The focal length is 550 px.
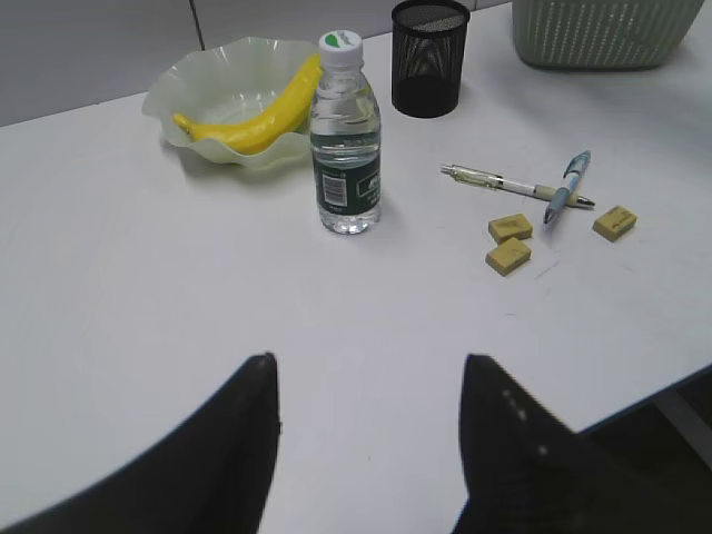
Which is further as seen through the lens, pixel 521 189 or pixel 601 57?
pixel 601 57

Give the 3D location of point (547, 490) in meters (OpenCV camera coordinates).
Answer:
(0.025, 0.031, 0.071)

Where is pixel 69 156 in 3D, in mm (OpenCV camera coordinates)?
(-304, -97, 585)

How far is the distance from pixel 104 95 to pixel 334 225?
1.193 feet

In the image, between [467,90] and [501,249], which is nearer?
[501,249]

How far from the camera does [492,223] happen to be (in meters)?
0.483

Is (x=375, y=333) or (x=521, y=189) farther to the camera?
(x=521, y=189)

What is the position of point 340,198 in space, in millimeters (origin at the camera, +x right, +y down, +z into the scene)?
(-13, -41, 461)

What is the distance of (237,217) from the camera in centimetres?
51.2

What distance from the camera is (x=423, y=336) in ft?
1.363

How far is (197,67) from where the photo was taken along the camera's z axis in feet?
2.034

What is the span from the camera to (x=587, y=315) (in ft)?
1.394

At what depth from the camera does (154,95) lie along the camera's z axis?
575 mm

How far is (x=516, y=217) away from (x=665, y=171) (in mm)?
174

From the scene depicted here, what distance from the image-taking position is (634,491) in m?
0.070

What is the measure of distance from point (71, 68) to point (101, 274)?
0.949 ft

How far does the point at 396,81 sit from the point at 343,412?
0.384 meters

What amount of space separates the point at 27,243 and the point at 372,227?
31.1cm

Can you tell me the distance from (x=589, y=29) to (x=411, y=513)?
21.77 inches

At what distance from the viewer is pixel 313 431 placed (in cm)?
36.6

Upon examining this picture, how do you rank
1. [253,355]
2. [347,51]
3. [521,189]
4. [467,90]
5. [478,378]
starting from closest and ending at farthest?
[478,378], [347,51], [253,355], [521,189], [467,90]

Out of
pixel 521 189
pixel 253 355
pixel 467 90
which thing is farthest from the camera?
pixel 467 90

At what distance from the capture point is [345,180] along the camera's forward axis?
446 millimetres
